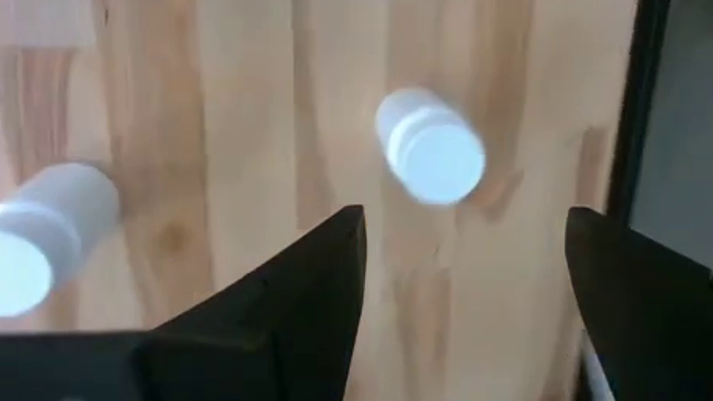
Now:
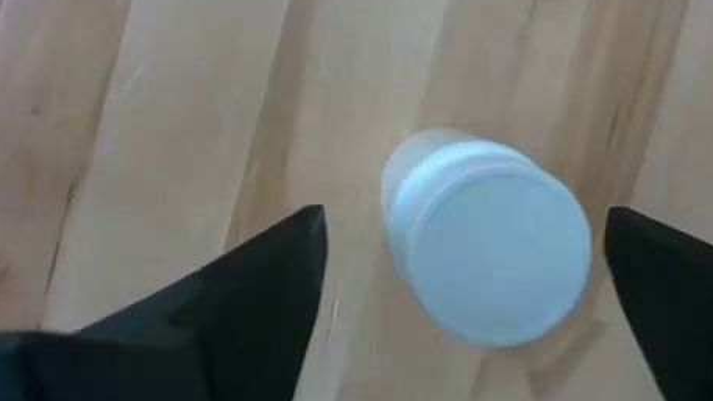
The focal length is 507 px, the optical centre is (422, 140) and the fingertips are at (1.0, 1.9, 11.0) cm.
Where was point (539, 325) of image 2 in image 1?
[462, 189]
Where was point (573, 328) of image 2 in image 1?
[500, 181]
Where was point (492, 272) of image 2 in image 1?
[436, 173]
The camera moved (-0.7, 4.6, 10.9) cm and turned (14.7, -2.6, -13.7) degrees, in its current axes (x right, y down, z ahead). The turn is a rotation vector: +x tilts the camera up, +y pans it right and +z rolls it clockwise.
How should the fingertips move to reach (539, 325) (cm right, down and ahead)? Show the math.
In image 1: (462, 189)
Lens distortion: small
Without the rotation = (462, 189) rotated by (-14.7, 2.6, 13.7) degrees = (459, 338)
Disparity in x = 459 − 539 = -80 px
Pixels from centre = 459 − 422 = 37 px
Depth = (focal length × move right − pixels from centre × move ahead) ÷ disparity = (507 × (-0.7) − 37 × 10.9) ÷ (-80) = (-354.9 − 403.3) ÷ (-80) = -758.2 ÷ (-80) = 9.5 cm
Right of the camera = (x − centre x) × depth ÷ focal length = (539 − 422) × 9.5 ÷ 507 = 2.2 cm
Down from the camera = (y − centre y) × depth ÷ focal length = (325 − 140) × 9.5 ÷ 507 = 3.5 cm
Offset = (right, down, depth) − fingertips = (2.2, 3.5, 9.5) − (1.0, 1.9, 11.0) = (1.2, 1.6, -1.5) cm
Would closing now pinch that exact spot? yes
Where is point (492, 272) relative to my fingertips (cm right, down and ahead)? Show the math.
In image 1: (436, 173)
Lens distortion: small
Without the rotation = (436, 173) rotated by (-14.7, 2.6, 13.7) degrees = (436, 313)
Disparity in x = 436 − 492 = -56 px
Pixels from centre = 436 − 422 = 14 px
Depth = (focal length × move right − pixels from centre × move ahead) ÷ disparity = (507 × (-0.7) − 14 × 10.9) ÷ (-56) = (-354.9 − 152.6) ÷ (-56) = -507.5 ÷ (-56) = 9.1 cm
Right of the camera = (x − centre x) × depth ÷ focal length = (492 − 422) × 9.1 ÷ 507 = 1.3 cm
Down from the camera = (y − centre y) × depth ÷ focal length = (272 − 140) × 9.1 ÷ 507 = 2.4 cm
Offset = (right, down, depth) − fingertips = (1.3, 2.4, 9.1) − (1.0, 1.9, 11.0) = (0.3, 0.5, -1.9) cm
Would closing now pinch that exact spot? yes
